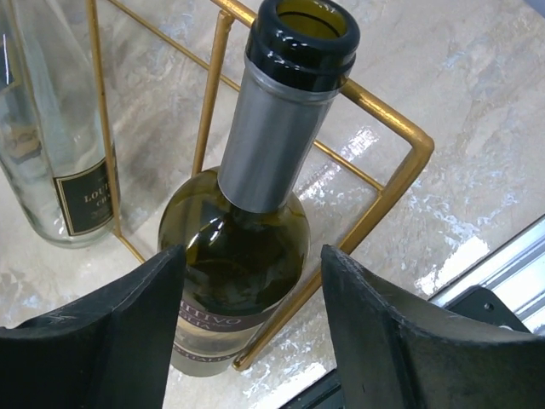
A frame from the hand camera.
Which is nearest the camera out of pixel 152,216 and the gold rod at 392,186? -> the gold rod at 392,186
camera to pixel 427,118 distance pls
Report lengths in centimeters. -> 31.1 cm
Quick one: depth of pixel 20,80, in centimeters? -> 20.5 cm
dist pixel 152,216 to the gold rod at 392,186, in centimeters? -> 29.1 cm
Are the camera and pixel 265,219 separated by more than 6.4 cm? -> yes
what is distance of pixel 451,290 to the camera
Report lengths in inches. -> 11.8 in
